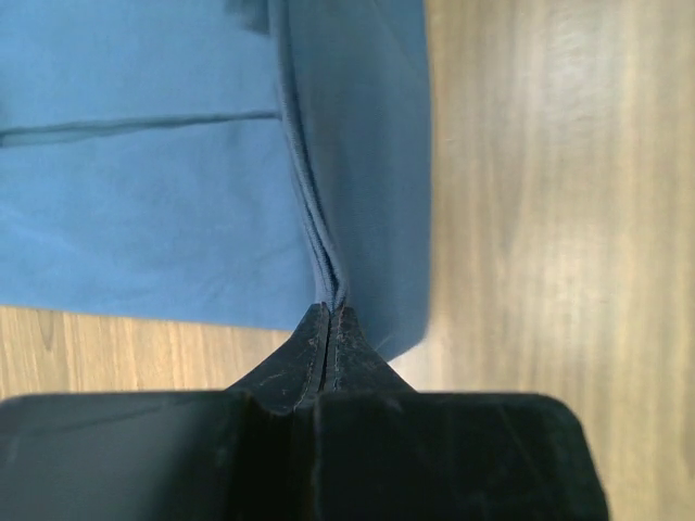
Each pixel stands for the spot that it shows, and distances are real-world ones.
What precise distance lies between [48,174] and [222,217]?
0.386ft

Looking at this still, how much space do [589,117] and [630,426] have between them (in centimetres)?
15.1

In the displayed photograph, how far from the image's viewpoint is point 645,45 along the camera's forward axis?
184mm

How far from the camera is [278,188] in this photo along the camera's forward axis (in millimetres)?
223

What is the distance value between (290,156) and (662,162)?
0.17m

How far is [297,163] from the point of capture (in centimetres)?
21.1

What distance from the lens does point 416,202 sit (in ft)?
0.68

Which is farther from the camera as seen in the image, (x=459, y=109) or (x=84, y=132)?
(x=84, y=132)

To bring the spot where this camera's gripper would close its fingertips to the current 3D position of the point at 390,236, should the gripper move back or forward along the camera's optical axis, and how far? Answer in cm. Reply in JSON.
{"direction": "forward", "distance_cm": 5.8}

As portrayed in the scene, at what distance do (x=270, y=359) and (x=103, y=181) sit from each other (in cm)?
21.2

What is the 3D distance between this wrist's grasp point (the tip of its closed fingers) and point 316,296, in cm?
7.3

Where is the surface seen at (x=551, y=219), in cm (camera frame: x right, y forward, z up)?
(9.6, 20.3, 2.2)

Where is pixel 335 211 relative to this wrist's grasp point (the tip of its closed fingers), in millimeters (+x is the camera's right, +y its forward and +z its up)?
(-2, 60, 43)

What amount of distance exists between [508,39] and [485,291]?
0.12 metres

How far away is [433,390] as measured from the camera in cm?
22.7

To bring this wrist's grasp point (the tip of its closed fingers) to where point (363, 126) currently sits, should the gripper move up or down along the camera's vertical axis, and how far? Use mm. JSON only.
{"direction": "up", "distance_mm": 83}

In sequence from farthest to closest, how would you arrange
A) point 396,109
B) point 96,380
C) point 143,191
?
point 96,380, point 143,191, point 396,109

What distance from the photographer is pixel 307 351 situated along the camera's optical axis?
100 mm

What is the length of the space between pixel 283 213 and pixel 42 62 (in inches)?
6.77

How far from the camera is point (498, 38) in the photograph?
0.20m

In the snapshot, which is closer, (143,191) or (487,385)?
(487,385)

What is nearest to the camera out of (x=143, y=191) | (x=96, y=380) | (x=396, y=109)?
(x=396, y=109)

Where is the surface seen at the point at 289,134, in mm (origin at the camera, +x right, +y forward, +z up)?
(-30, 211, 66)

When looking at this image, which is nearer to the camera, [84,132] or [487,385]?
[487,385]

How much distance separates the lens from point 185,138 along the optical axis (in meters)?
0.23

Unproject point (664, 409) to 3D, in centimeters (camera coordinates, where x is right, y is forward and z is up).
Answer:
(15.2, 20.4, -6.9)

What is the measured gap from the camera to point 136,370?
266 mm
